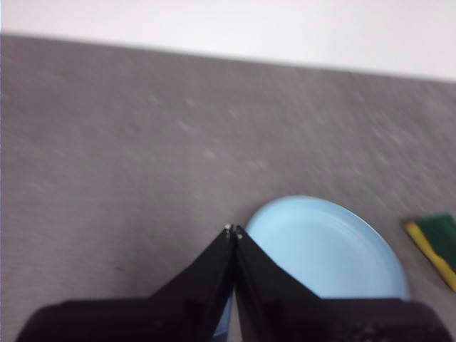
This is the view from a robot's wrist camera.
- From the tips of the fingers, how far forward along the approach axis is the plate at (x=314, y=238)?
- Roughly 26 cm.
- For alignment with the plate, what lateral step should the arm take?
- Looks like 11 cm to the right.
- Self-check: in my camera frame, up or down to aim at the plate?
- Down, toward the plate.
